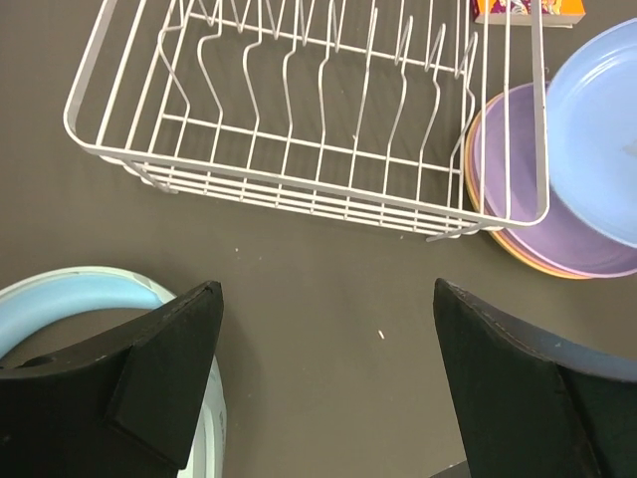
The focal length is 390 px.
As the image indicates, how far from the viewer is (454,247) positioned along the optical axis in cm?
36.4

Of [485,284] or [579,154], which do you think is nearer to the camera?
[579,154]

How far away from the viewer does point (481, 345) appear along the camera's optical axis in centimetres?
10.2

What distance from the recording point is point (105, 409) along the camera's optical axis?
7.3 cm

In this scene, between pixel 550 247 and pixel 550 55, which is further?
pixel 550 55

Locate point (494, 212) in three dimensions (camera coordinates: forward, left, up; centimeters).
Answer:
(33.7, -14.8, 2.4)

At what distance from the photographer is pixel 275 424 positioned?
303 millimetres

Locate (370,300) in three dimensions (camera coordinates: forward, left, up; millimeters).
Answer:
(339, -41, -53)

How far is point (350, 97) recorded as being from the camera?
0.39 meters

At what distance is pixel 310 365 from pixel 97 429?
0.26 meters

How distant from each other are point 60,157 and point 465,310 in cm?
35.4

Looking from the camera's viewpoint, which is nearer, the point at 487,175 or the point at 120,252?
the point at 120,252

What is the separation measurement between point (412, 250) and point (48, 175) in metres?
0.32

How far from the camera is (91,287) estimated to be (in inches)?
10.86

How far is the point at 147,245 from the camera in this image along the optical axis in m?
0.32

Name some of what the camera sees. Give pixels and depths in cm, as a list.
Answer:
- purple plate (527, 169): 36.8 cm
- orange-yellow plate (564, 274): 33.6 cm
- headphones (75, 293): 27.5 cm

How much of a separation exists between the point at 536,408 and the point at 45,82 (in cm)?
43.0

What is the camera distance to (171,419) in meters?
0.10
